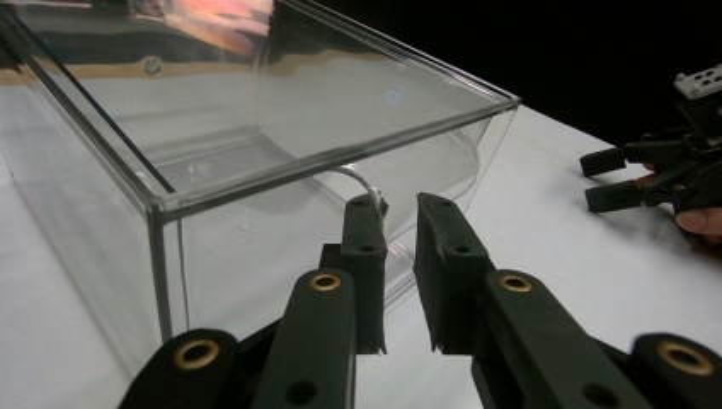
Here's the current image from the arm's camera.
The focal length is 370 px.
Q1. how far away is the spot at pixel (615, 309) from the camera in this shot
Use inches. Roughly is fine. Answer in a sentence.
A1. Looking through the camera, the spot at pixel (615, 309) is about 10 in away.

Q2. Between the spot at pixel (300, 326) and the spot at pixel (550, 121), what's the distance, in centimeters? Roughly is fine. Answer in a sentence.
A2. The actual distance between the spot at pixel (300, 326) and the spot at pixel (550, 121) is close to 59 cm.

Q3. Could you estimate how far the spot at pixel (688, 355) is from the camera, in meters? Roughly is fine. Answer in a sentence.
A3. The depth of the spot at pixel (688, 355) is 0.06 m.

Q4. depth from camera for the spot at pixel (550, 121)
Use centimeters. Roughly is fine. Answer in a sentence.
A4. The depth of the spot at pixel (550, 121) is 55 cm.

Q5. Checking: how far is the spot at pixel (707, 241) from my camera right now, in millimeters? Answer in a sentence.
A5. Seen from the camera, the spot at pixel (707, 241) lies at a depth of 341 mm.

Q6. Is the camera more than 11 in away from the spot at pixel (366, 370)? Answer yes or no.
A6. no

